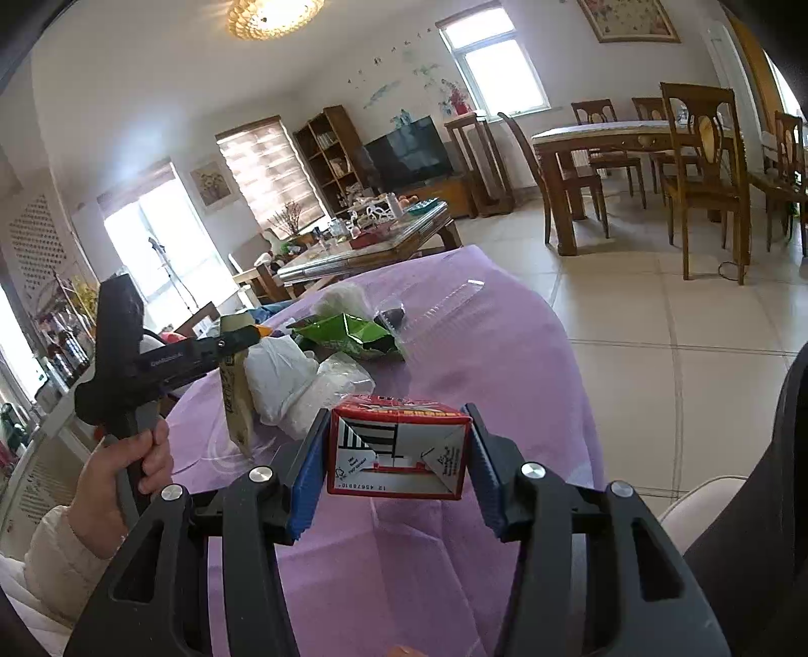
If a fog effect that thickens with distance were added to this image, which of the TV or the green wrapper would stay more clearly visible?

the green wrapper

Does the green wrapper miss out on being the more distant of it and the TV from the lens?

yes

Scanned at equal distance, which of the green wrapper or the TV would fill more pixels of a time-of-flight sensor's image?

the TV

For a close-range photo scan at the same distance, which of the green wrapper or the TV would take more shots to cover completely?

the TV

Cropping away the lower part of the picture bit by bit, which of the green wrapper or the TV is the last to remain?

the TV

